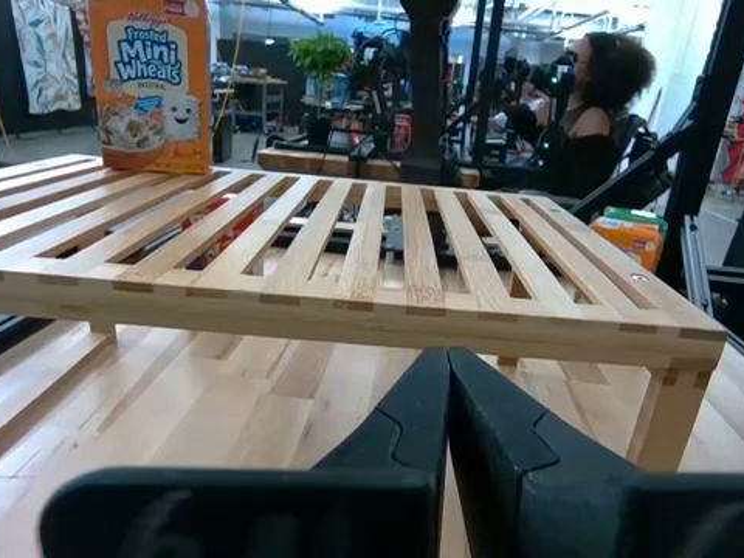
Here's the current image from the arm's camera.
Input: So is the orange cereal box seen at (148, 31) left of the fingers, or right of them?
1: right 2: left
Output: 2
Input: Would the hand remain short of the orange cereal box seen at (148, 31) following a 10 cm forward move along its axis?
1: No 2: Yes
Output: 2
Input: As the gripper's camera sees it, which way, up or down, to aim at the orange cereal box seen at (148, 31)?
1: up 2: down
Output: 1
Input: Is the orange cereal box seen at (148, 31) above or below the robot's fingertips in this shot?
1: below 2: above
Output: 2
